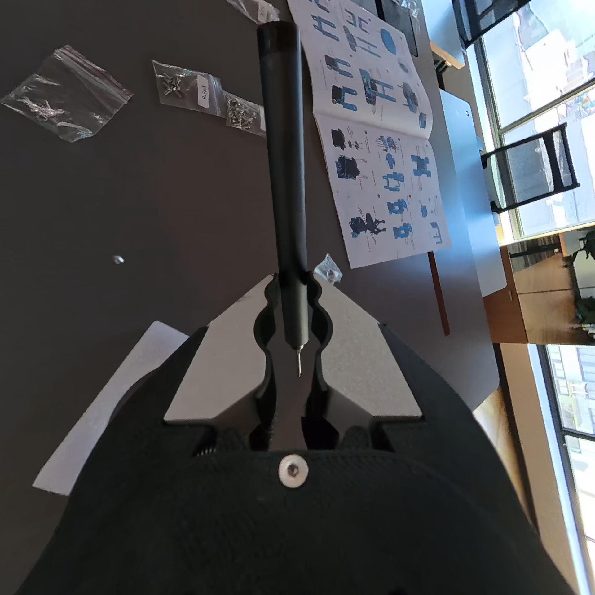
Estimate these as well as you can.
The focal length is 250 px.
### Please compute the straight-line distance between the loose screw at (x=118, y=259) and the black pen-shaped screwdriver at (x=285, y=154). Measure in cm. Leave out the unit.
16.3

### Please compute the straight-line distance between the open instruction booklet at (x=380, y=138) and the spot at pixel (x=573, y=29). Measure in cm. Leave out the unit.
359.8

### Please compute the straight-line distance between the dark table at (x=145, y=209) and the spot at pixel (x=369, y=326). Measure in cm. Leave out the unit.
21.1

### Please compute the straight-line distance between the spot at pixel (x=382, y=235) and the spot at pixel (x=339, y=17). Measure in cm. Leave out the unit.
33.3

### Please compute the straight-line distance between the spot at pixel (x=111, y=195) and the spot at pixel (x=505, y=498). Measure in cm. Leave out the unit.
26.8

